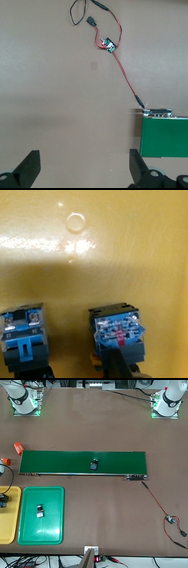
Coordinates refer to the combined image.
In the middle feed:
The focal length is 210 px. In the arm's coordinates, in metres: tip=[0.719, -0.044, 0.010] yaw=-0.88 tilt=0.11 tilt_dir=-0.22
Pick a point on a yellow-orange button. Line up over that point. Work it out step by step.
Yellow-orange button: pixel (24, 338)
Going straight down, the gripper lands at: (54, 350)
Offset right in the image ≈ -0.020 m
Offset up in the image ≈ 0.023 m
Image right, in the arm's axes = (cos(yaw), sin(yaw)) = (cos(-0.88), sin(-0.88)) = (0.637, -0.771)
Image up, in the arm's axes = (-sin(yaw), cos(yaw)) = (0.771, 0.637)
Move = offset right × image right + offset up × image up = -0.020 × (0.637, -0.771) + 0.023 × (0.771, 0.637) = (0.005, 0.030) m
Goal = tip + move = (0.719, -0.044) + (0.005, 0.030) = (0.724, -0.014) m
Length of the move = √(0.005² + 0.030²) = 0.030 m
Already lined up (within 0.02 m)? 0.030 ≥ 0.02, so no
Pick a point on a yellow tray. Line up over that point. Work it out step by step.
Yellow tray: pixel (73, 223)
Going straight down, the gripper lands at: (54, 350)
Offset right in the image ≈ 0.016 m
Offset up in the image ≈ 0.103 m
Image right, in the arm's axes = (cos(yaw), sin(yaw)) = (cos(-0.88), sin(-0.88)) = (0.637, -0.771)
Image up, in the arm's axes = (-sin(yaw), cos(yaw)) = (0.771, 0.637)
Move = offset right × image right + offset up × image up = 0.016 × (0.637, -0.771) + 0.103 × (0.771, 0.637) = (0.090, 0.053) m
Goal = tip + move = (0.719, -0.044) + (0.090, 0.053) = (0.809, 0.009) m
Length of the move = √(0.090² + 0.053²) = 0.104 m
Already lined up (within 0.02 m)? 0.104 ≥ 0.02, so no
